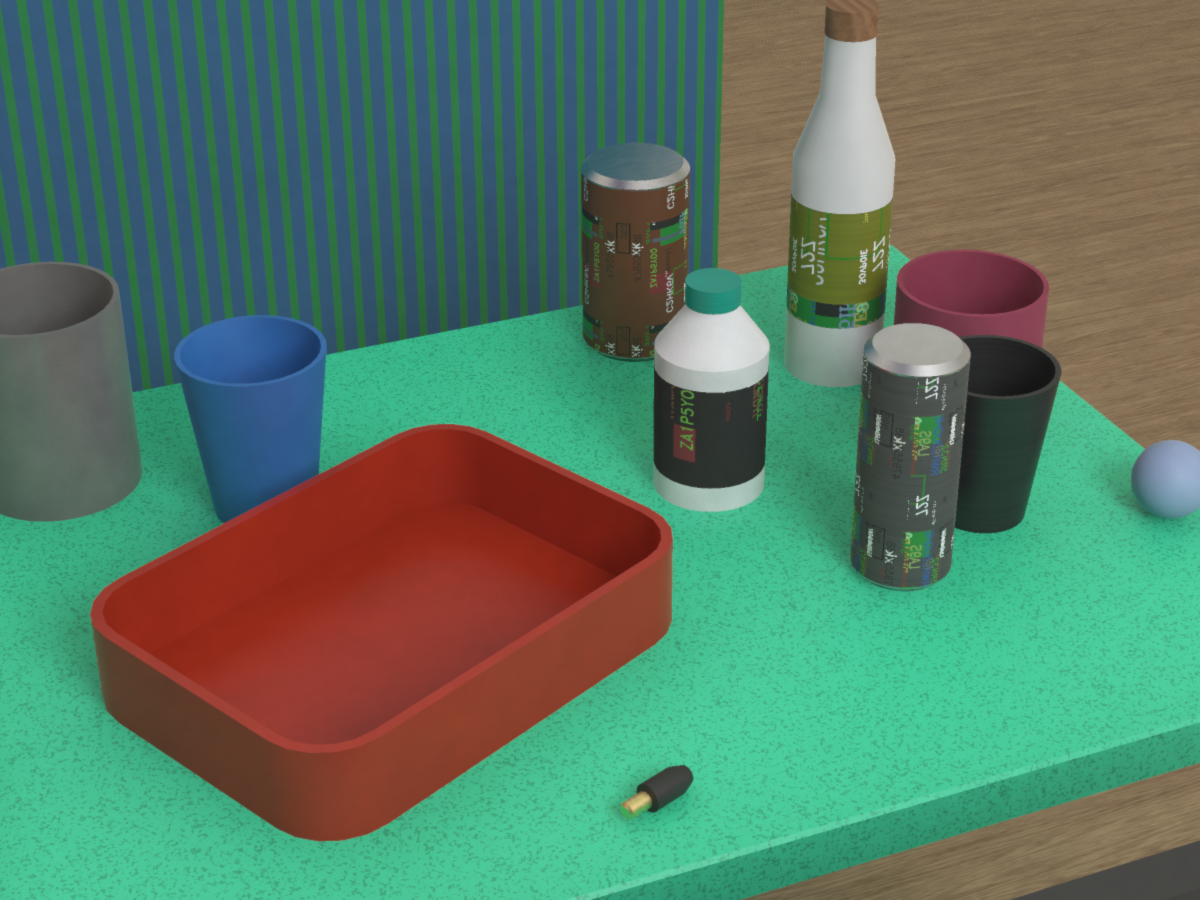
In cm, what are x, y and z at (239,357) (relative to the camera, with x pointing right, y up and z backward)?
(-19.9, 5.1, -120.3)

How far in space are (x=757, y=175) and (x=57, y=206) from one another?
6.155 feet

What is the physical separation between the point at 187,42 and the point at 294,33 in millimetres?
78

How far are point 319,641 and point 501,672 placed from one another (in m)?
0.13

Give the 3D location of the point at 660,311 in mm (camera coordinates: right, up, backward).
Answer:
(37, 85, -1336)

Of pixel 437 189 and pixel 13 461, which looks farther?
pixel 437 189

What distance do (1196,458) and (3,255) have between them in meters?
0.86

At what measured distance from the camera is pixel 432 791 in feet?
3.27

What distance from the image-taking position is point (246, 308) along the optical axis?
5.454 ft

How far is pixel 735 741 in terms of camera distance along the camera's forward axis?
103.1 centimetres

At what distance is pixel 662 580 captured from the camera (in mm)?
1085

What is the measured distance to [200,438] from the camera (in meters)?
1.17

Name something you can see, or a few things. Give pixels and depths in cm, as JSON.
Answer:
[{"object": "plug", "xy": [658, 791], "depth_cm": 98.0}, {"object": "bin", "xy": [382, 626], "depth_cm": 110.8}]

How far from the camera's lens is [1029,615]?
44.02 inches

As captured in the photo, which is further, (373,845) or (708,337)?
(708,337)

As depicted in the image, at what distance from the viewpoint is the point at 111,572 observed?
1157mm

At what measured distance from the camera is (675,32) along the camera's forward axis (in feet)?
5.56

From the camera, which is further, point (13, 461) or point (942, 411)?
point (13, 461)
